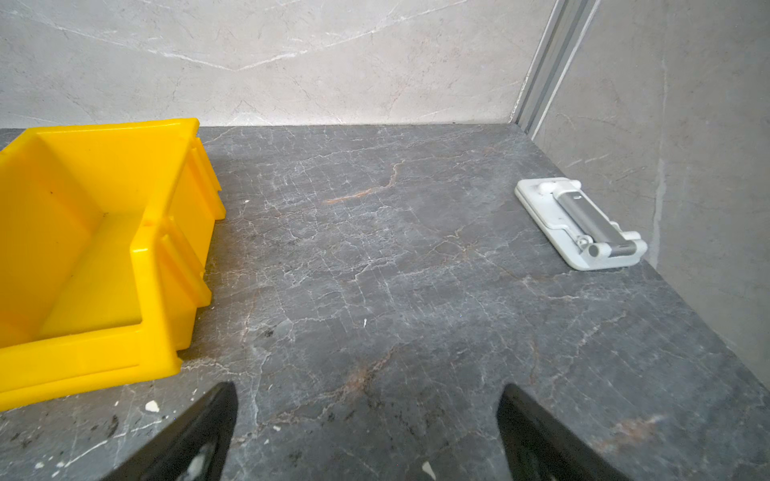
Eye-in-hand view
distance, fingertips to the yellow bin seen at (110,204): 301 mm
